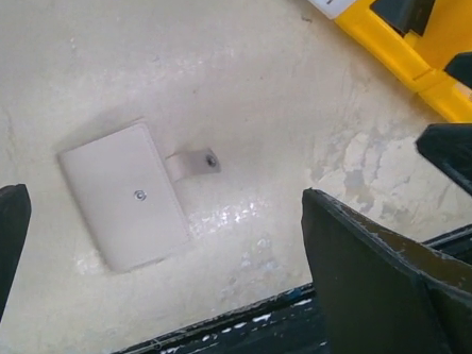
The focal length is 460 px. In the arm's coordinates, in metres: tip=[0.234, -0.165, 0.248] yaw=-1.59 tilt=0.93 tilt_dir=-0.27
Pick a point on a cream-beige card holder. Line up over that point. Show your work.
Cream-beige card holder: at (116, 173)
Where the gripper would land: (84, 164)
Gap right in the image ≈ 0.024 m
Gap up in the image ≈ -0.008 m
Image right, in the arm's axes = (cos(yaw), sin(yaw)) = (cos(-1.59), sin(-1.59)) = (-0.019, -1.000)
Image up, in the arm's axes = (-sin(yaw), cos(yaw)) = (1.000, -0.019)
Move = gap right × image right + gap up × image up = 0.024 × (-0.019, -1.000) + (-0.008) × (1.000, -0.019) = (-0.008, -0.024) m
New position = tip + move = (0.234, -0.165) + (-0.008, -0.024) = (0.226, -0.189) m
Length of the move = √((-0.008)² + (-0.024)²) = 0.025 m
Lined up already (within 0.02 m)? 0.025 ≥ 0.02, so no
